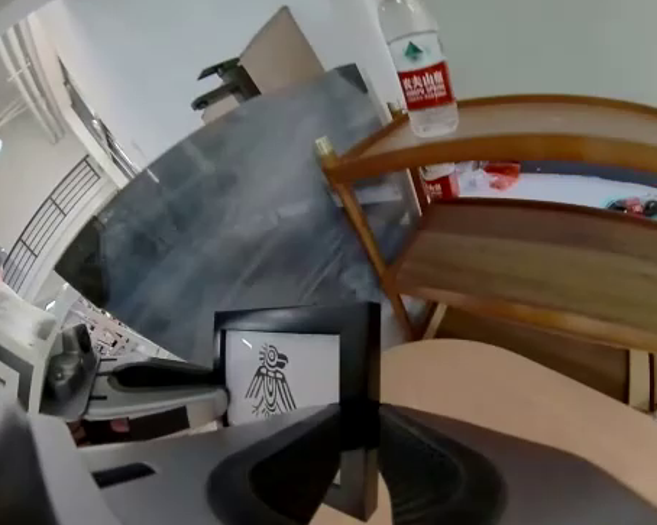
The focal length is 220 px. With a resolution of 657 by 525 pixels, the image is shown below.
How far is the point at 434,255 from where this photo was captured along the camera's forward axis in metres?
0.410

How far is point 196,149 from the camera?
213 mm

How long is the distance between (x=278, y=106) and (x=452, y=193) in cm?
44.9

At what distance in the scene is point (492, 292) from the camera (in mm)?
298

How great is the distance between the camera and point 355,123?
1.209ft

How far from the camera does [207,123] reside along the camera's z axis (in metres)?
0.216

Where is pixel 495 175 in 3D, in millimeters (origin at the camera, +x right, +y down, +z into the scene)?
(486, -280, 536)

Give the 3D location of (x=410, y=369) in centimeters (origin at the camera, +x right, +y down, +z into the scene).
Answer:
(11.1, 14.6, 26.3)

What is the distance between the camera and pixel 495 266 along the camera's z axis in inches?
12.77

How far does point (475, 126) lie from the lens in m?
0.229

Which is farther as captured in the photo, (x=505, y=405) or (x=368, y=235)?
(x=368, y=235)

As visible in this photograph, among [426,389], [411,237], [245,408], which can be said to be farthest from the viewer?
[411,237]

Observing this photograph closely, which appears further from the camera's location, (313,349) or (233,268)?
(233,268)

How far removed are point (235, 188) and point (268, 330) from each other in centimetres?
18.6

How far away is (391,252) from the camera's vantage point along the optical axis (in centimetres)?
47.5

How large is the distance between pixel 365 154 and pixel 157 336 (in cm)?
34.9

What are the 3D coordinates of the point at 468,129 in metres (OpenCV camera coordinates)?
(0.170, -0.178, 0.230)

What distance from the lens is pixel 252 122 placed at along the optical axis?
0.250m

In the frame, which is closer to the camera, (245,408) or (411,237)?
(245,408)

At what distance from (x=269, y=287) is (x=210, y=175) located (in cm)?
15.1

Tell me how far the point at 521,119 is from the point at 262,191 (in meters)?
0.348

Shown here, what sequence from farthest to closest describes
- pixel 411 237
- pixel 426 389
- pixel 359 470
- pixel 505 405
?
pixel 411 237, pixel 426 389, pixel 505 405, pixel 359 470

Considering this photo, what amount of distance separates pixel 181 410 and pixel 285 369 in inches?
3.14
